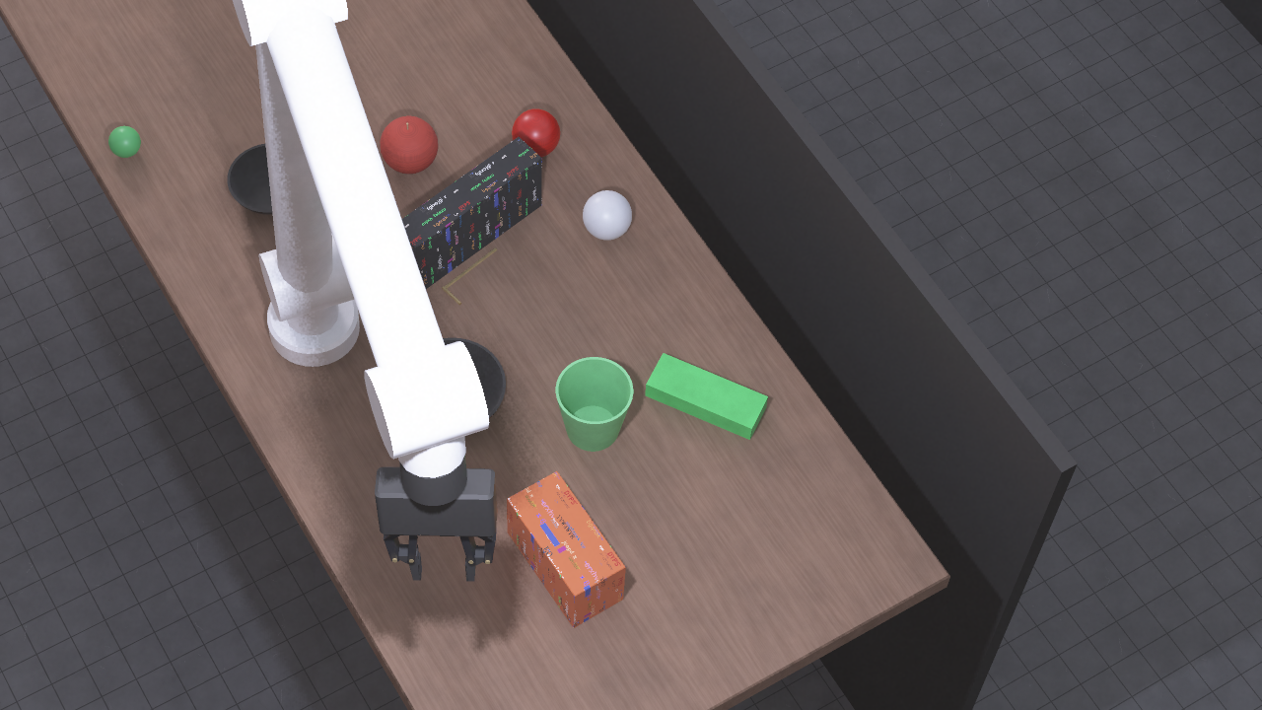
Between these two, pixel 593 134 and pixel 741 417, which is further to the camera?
pixel 593 134

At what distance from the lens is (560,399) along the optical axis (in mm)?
2442

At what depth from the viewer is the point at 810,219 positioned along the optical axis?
2605 millimetres

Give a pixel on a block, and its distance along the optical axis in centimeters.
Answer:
(706,395), 250.3 centimeters

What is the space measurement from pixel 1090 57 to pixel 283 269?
1898 millimetres

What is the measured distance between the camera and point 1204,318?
11.795 feet

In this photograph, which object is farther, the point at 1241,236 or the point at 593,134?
the point at 1241,236

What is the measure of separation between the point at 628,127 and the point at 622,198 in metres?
0.415

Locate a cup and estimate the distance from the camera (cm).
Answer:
[594, 401], 251.0 cm

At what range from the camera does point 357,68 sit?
275.0cm

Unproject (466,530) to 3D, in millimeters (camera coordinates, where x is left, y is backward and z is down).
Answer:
(144, -2008, 154)

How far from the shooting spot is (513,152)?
257.7cm

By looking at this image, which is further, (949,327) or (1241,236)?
(1241,236)

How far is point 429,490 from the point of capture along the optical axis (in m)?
1.941

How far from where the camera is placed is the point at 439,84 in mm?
2742

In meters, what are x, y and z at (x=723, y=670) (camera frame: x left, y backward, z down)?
(-0.095, -2.364, 0.326)

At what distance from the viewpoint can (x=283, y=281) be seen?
2422 millimetres

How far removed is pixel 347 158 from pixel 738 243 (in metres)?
1.034

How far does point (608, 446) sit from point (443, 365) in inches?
25.55
